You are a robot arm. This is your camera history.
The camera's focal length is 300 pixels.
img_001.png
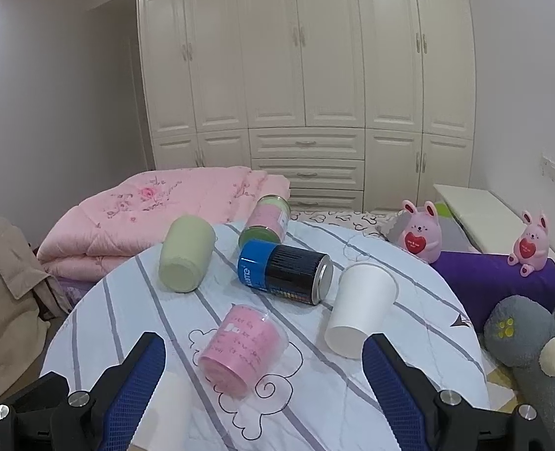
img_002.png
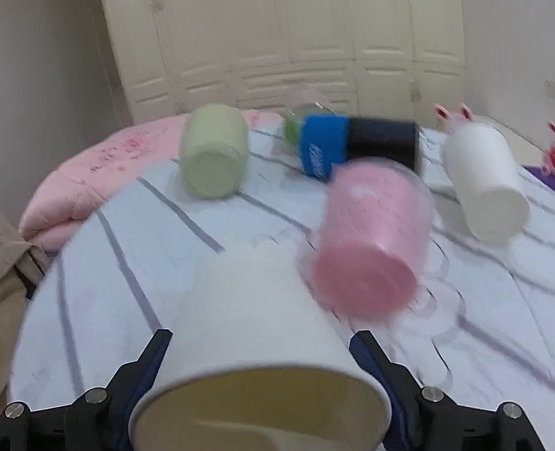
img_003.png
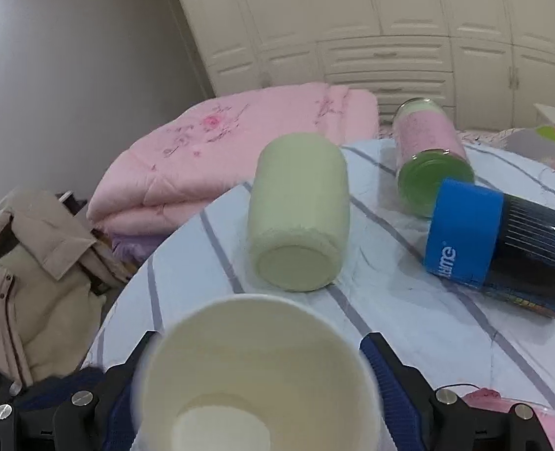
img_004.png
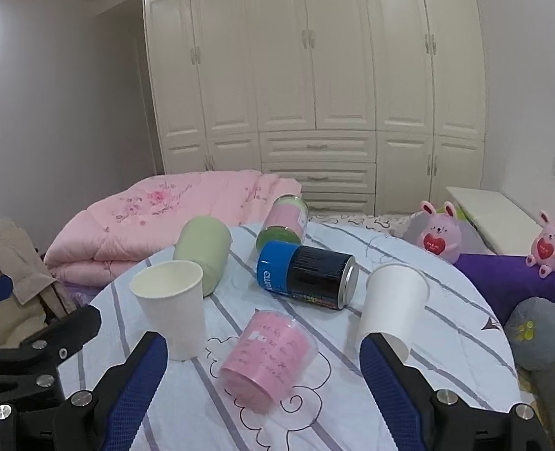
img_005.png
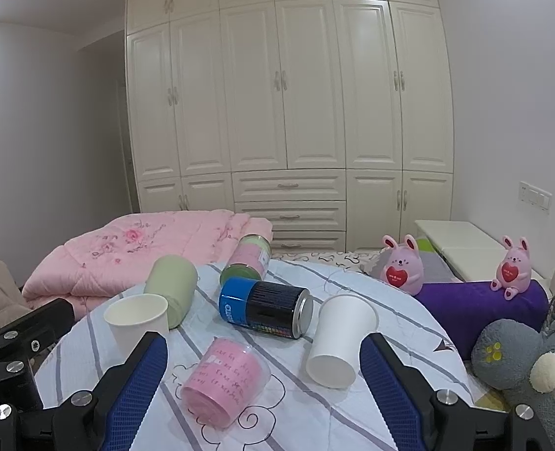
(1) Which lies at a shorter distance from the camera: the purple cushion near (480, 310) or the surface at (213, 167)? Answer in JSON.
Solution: {"result": "purple cushion near (480, 310)"}
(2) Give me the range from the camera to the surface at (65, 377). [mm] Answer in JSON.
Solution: {"result_mm": 270}
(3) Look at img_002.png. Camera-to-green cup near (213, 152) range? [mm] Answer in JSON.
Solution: {"result_mm": 261}
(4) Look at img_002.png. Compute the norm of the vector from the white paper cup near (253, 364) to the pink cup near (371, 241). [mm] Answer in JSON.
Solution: {"result_mm": 84}
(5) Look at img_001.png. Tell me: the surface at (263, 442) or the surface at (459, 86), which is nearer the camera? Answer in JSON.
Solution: {"result": "surface at (263, 442)"}
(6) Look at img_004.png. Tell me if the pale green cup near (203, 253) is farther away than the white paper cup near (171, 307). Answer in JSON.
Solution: {"result": true}
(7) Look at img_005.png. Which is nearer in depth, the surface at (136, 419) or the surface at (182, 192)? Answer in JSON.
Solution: {"result": "surface at (136, 419)"}
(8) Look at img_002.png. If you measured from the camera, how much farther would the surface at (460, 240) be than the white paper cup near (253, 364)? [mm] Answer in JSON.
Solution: {"result_mm": 135}
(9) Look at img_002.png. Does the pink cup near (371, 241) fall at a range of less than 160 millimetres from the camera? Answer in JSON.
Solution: {"result": true}
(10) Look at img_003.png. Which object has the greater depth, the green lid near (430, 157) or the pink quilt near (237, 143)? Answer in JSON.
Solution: {"result": "pink quilt"}
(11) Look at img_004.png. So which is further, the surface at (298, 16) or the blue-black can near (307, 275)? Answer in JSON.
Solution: {"result": "surface at (298, 16)"}
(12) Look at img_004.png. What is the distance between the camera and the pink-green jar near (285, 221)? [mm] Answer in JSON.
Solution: {"result_mm": 434}
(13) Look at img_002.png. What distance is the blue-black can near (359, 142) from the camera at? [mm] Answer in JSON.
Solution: {"result_mm": 250}
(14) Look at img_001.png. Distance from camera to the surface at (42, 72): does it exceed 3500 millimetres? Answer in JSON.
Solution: {"result": false}
